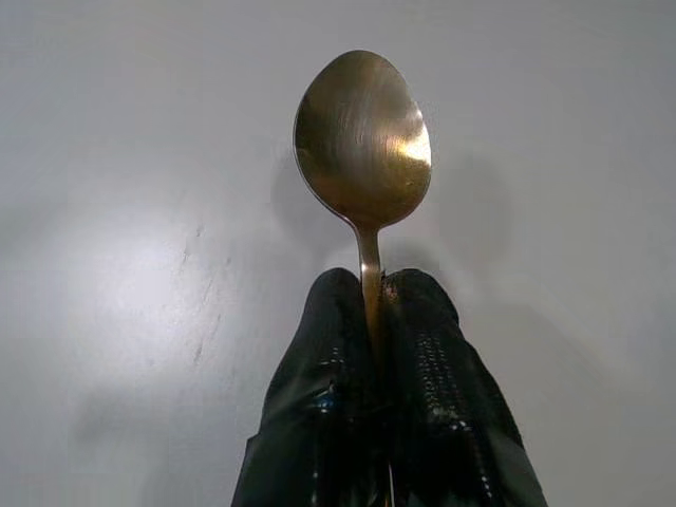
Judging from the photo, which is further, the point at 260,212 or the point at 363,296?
the point at 260,212

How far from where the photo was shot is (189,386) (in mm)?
143

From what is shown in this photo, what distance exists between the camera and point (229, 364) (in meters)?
0.15

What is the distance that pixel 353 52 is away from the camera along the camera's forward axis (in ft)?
0.41

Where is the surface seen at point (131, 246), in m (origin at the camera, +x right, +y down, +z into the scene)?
(-0.078, -0.001, 0.162)

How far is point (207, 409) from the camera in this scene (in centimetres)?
14.0

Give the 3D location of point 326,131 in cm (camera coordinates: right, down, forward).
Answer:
(-0.3, -3.3, 11.8)

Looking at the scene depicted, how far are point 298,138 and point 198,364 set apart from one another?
8.4 cm

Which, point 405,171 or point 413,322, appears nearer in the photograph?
point 413,322

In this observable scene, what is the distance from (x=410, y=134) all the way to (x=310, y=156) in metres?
0.03

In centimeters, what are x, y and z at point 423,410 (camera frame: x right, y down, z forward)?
(1.2, 2.3, 6.1)

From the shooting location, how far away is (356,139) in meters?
0.12

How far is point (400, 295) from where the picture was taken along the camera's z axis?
8.7 cm

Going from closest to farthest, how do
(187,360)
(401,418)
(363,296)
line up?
(401,418), (363,296), (187,360)

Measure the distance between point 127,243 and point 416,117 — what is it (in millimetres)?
115

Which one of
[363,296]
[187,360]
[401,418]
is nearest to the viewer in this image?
[401,418]

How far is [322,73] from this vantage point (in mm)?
121

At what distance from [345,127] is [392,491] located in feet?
0.29

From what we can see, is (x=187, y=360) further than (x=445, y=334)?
Yes

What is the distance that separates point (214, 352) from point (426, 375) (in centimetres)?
10.2

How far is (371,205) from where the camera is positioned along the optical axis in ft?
0.39

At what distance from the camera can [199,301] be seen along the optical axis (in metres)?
0.16
